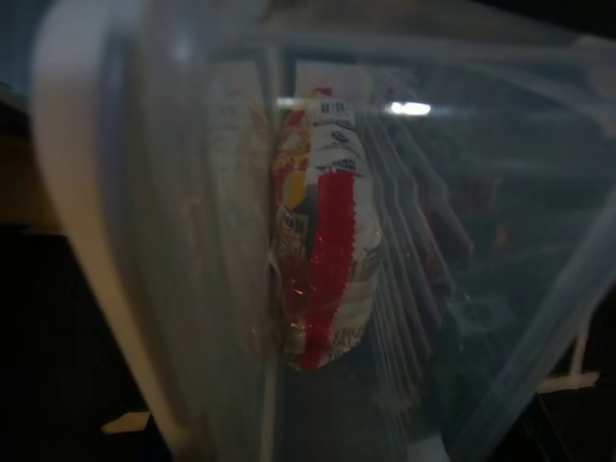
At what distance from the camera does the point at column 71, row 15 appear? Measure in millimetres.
approx. 140 millimetres
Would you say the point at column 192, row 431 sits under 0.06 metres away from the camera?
no
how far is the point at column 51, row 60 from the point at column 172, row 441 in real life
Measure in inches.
approx. 5.1 inches
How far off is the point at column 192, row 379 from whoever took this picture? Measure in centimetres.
approx. 13.7 centimetres
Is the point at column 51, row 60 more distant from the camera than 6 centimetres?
yes
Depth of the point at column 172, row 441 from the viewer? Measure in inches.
approx. 3.9 inches
